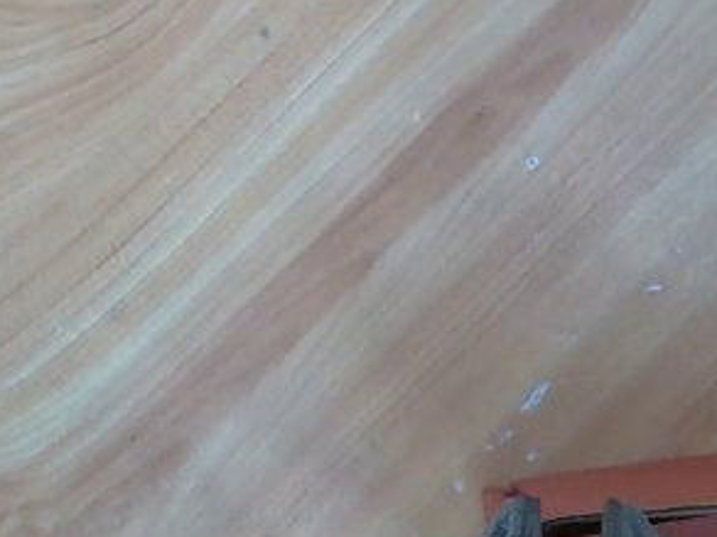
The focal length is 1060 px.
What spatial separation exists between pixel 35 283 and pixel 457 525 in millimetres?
106

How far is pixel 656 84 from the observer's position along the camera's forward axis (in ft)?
0.797

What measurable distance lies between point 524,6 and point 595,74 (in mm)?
22

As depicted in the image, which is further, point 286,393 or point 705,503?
point 286,393

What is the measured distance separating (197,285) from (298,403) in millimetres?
34

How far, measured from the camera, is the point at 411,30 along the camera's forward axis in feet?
0.808

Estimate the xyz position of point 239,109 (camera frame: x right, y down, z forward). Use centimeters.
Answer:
(-2.4, -3.4, 24.8)

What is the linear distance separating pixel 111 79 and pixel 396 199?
65 millimetres

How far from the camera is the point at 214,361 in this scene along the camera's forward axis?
0.246 meters

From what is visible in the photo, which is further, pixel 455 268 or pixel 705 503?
pixel 455 268

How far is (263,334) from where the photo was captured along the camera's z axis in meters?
0.245

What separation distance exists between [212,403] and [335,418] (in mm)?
27

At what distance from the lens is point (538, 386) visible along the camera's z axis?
9.51 inches

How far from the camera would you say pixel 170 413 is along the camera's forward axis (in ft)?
0.806

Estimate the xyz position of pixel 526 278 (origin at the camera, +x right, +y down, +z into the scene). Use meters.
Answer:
(0.039, 0.002, 0.243)

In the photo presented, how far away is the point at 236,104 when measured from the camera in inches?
9.75

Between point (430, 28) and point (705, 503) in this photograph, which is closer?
point (705, 503)

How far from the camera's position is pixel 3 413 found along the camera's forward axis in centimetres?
24.7

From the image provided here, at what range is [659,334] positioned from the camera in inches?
9.47

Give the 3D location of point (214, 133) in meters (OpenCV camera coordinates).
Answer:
(-0.030, -0.029, 0.248)

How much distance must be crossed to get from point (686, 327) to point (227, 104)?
4.50 inches
